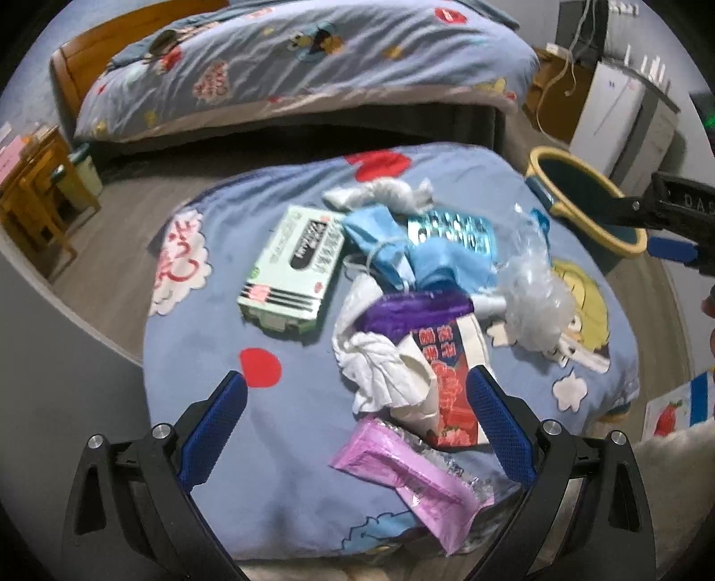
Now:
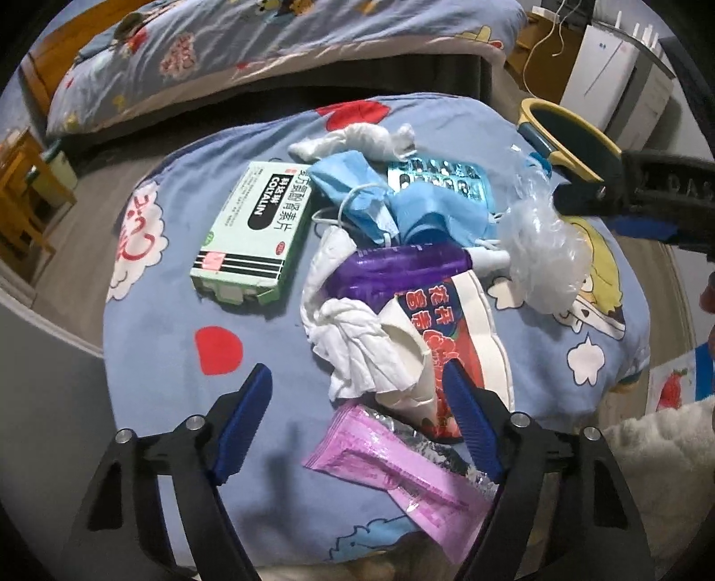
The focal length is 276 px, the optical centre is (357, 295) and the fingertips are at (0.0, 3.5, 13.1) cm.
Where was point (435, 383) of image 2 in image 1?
[439, 401]
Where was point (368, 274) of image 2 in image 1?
[389, 314]
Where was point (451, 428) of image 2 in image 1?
[450, 439]
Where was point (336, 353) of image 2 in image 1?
[362, 375]
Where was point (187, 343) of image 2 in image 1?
[231, 361]
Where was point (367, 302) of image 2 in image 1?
[388, 336]
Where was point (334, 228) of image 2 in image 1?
[364, 276]
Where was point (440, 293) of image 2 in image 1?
[446, 332]
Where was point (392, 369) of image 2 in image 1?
[406, 389]
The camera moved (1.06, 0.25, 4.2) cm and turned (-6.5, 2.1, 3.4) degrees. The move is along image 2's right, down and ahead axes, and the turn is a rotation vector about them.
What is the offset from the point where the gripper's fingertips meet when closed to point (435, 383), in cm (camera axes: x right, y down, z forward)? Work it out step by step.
Match in image 1: (439, 401)
Lens distortion: too large to triangulate
Estimated depth ≈ 13.8 cm
Right of the camera ≈ 4.2 cm
Down from the camera ≈ 4.7 cm
Offset = (right, down, depth) - fingertips = (4.2, 4.7, 13.8) - (0.0, 3.5, 13.1) = (4.2, 1.2, 0.7) cm
Is that point where the fingertips would close? maybe
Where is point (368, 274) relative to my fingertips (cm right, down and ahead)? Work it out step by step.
Match in image 1: (389, 314)
Lens distortion: too large to triangulate
Estimated depth ≈ 16.4 cm
Right of the camera = (x - centre x) * depth / focal length = (368 - 357) * 16.4 / 276 = 0.7 cm
Down from the camera = (y - centre y) * depth / focal length = (274 - 295) * 16.4 / 276 = -1.2 cm
Offset = (right, down, depth) - fingertips = (0.7, -1.2, 16.4) - (0.0, 3.5, 13.1) = (0.7, -4.7, 3.3) cm
Is that point where the fingertips would close? no
